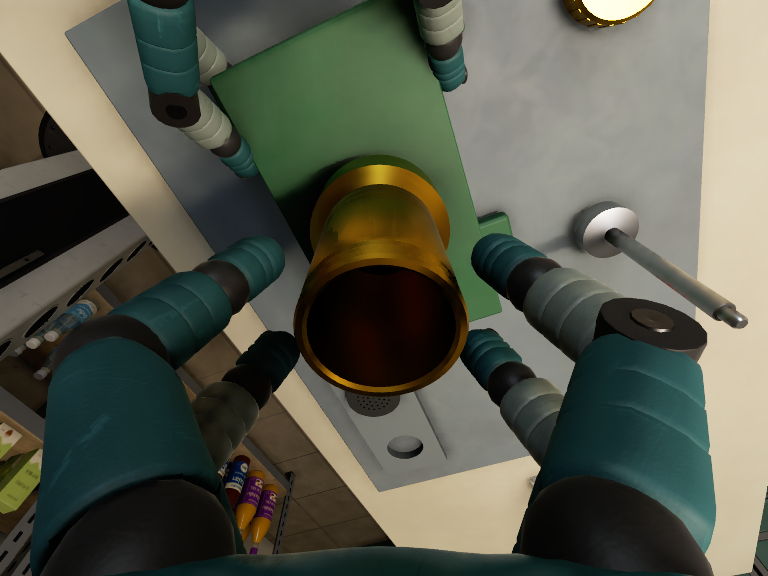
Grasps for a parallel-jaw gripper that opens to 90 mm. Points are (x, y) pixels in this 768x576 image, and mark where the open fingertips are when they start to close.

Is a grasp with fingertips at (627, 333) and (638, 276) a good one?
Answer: No

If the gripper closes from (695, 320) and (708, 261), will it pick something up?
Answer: Yes

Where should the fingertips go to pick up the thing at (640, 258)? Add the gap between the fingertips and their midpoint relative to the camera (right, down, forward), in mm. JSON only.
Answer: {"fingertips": [[672, 314], [723, 270]], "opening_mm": 35, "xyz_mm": [184, 3, 217]}

